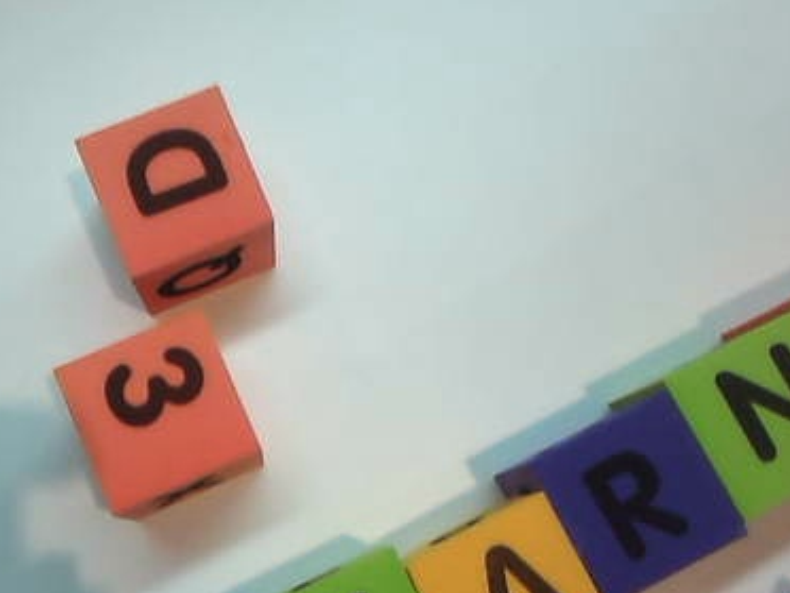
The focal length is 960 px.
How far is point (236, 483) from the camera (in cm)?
34.8
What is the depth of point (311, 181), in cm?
36.5
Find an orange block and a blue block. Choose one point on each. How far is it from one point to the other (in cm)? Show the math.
Orange block: pixel (156, 404), depth ≈ 30.1 cm
Blue block: pixel (638, 494), depth ≈ 29.6 cm
Gap in the image plane ≈ 15.1 cm
Depth gap = 30.1 − 29.6 = 0.5 cm
Distance = √(gap in the image plane² + depth gap²) = √(15.1² + 0.5²) = 15.1 cm
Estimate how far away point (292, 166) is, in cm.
36.5
